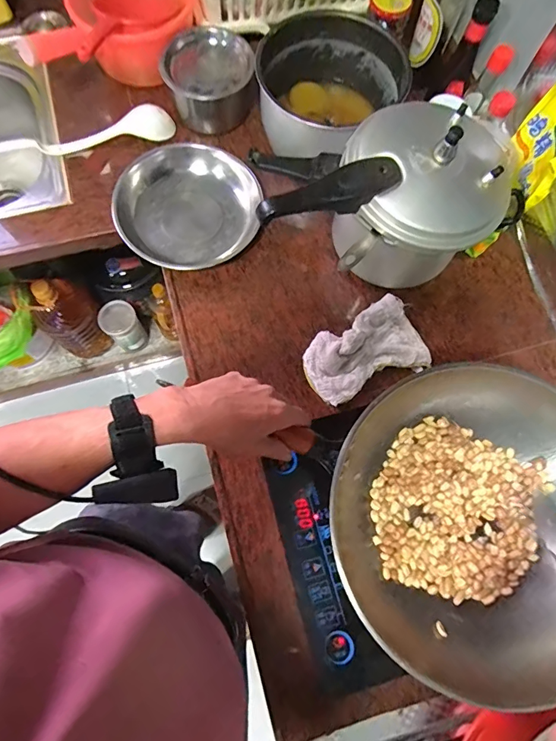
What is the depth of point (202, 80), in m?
0.697
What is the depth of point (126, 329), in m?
1.279
